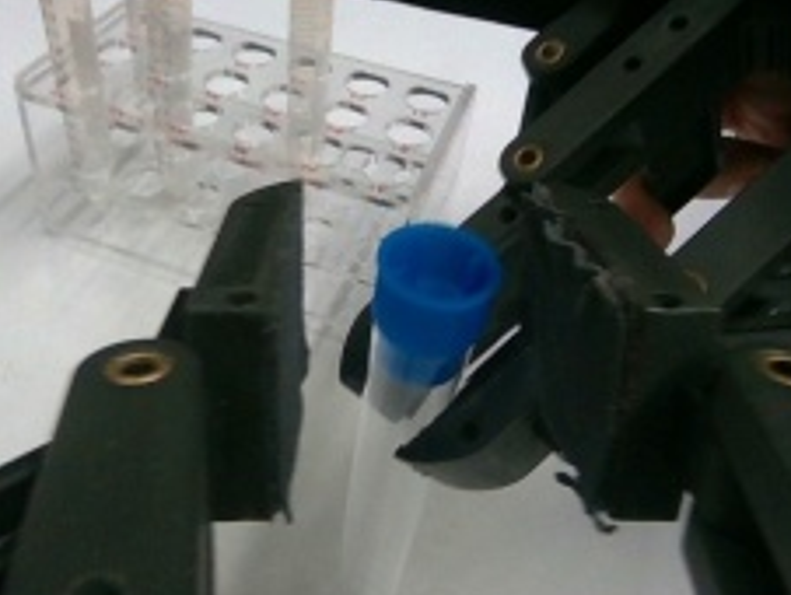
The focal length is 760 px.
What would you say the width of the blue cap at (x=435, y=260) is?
Approximately 1.5 centimeters.

